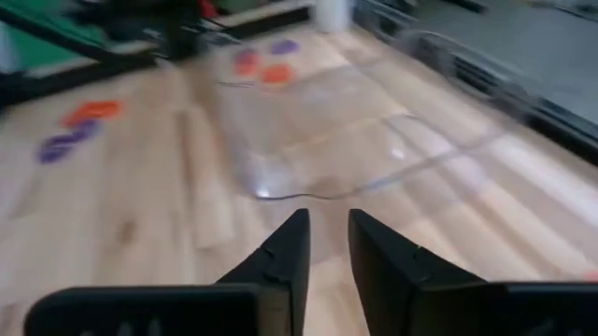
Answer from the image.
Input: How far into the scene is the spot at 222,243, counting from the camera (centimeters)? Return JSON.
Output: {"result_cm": 30.5}
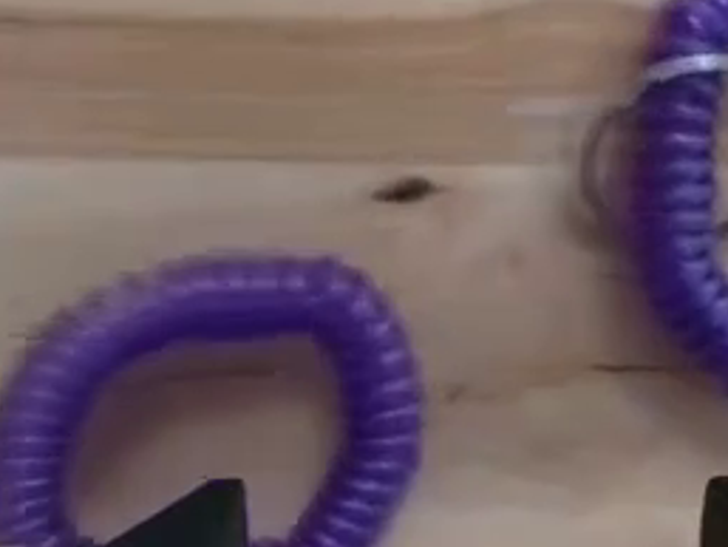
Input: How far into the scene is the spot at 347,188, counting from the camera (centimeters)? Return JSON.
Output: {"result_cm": 11.4}
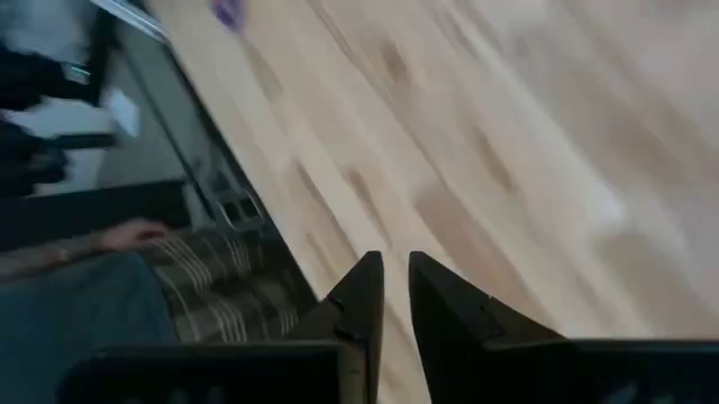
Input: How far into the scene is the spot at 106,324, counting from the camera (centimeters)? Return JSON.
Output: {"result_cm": 35.2}
